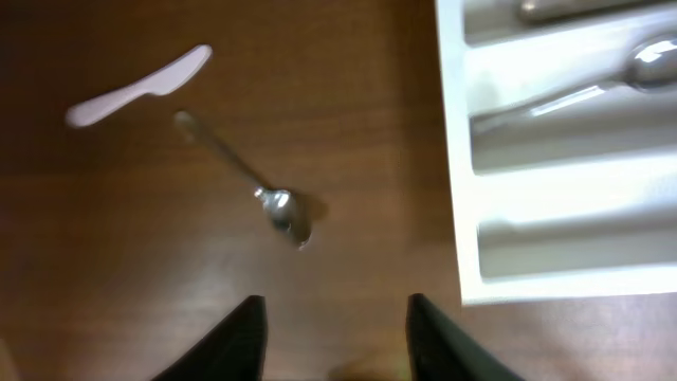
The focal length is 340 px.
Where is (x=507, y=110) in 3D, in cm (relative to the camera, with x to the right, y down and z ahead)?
(15.8, -7.6, 32.2)

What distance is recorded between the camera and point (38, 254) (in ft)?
1.429

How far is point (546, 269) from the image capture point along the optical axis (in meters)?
0.312

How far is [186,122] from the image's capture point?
1.212ft

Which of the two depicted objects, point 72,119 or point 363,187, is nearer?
point 363,187

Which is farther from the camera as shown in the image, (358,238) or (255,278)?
(255,278)

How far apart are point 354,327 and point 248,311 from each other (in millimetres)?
348

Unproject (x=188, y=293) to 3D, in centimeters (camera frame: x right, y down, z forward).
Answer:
(-18.5, 12.5, 41.8)

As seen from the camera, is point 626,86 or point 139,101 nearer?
point 626,86

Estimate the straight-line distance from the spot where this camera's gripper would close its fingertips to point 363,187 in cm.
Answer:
26.9

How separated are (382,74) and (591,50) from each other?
185 mm

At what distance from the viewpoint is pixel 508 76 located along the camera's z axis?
315mm

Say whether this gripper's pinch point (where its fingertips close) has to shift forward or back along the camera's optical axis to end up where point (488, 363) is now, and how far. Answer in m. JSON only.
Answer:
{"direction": "back", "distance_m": 0.037}

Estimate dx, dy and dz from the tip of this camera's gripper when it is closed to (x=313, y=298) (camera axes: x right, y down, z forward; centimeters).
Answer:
(-2.9, 9.1, 30.3)

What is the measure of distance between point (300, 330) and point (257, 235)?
0.128 metres

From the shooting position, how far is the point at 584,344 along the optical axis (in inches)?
14.56

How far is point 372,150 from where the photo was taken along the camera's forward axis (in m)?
0.351

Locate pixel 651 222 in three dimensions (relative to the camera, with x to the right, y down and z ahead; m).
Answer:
(0.302, 0.030, 0.329)

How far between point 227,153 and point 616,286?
392 millimetres

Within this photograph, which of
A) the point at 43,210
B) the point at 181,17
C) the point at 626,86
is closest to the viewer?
the point at 626,86

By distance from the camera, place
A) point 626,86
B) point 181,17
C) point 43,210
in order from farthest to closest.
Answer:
point 43,210, point 181,17, point 626,86

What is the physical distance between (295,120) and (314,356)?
0.282m

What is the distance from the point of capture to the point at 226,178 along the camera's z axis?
378 millimetres

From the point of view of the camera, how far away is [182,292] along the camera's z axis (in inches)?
16.52

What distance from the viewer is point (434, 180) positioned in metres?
0.350

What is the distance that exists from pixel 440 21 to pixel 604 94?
0.568ft

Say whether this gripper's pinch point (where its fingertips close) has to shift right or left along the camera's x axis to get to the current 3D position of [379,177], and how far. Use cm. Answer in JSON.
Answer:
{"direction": "right", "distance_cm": 4.2}
